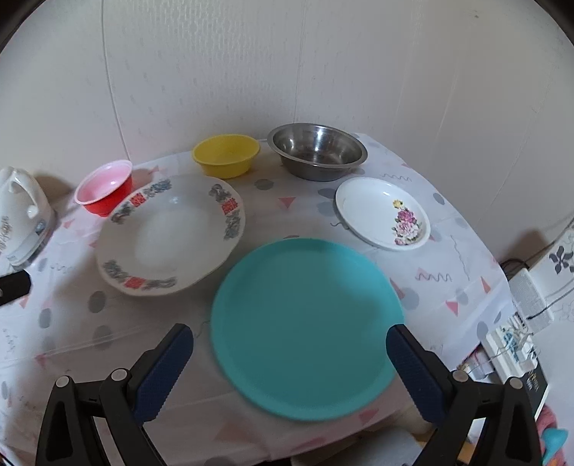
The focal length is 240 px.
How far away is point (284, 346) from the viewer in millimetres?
212

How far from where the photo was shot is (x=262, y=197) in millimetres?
352

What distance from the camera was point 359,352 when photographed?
0.211 meters

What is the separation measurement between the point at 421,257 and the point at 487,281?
0.507ft

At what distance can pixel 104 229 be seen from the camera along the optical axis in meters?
0.253

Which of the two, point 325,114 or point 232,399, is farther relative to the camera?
point 325,114

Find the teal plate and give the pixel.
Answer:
(305, 328)

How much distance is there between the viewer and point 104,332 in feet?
0.628

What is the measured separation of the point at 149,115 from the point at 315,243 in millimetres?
432

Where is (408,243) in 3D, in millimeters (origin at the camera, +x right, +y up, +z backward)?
(178, -13, -313)

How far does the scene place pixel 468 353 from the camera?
21.1 cm

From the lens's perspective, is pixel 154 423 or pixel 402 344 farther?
pixel 154 423

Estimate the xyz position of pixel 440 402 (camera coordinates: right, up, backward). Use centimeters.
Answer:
(4.9, -5.2, -4.7)

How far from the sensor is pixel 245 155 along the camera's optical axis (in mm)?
407

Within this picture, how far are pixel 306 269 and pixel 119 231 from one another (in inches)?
10.23

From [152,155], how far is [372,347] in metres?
0.557

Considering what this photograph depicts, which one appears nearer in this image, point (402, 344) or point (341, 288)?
point (402, 344)

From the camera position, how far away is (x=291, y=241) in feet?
0.957
